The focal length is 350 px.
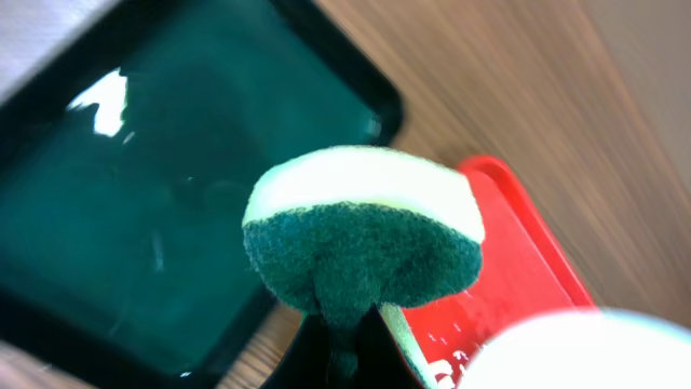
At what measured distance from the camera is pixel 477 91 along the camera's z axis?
0.346 meters

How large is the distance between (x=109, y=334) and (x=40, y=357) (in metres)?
0.040

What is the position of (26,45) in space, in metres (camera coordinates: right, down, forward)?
(-0.191, -0.090, 0.208)

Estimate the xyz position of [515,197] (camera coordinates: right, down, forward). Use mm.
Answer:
(173, 2, 356)

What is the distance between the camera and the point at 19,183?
0.206 meters

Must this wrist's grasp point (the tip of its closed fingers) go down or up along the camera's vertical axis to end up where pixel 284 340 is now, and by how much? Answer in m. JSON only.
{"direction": "down", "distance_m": 0.080}

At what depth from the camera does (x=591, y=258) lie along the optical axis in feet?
1.377

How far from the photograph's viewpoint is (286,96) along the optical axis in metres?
0.268

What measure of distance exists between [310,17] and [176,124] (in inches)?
4.76

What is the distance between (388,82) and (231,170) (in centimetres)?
13.2

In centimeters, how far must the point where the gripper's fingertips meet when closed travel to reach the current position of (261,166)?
18.6

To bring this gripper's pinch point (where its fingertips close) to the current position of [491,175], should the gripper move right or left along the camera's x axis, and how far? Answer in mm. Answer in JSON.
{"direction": "right", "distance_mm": 146}

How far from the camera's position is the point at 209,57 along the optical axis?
0.246 metres

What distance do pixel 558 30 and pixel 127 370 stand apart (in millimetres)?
513

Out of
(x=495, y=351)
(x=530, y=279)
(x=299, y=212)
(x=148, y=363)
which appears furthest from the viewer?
(x=530, y=279)

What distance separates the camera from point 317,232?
0.255ft

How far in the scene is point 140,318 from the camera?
9.12 inches

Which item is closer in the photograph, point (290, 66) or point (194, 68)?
point (194, 68)

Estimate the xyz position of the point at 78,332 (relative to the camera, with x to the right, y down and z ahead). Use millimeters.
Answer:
(-167, 85, 216)

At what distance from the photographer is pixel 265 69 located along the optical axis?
10.30 inches

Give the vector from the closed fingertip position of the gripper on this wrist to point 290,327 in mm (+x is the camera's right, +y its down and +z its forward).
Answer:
(-43, 70, 180)

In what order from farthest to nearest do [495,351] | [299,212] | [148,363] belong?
[495,351], [148,363], [299,212]

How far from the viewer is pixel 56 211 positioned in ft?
0.698

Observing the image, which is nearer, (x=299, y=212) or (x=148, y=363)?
(x=299, y=212)

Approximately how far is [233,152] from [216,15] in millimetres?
98

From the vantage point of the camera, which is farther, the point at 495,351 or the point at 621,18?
the point at 621,18

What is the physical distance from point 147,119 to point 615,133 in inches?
20.25
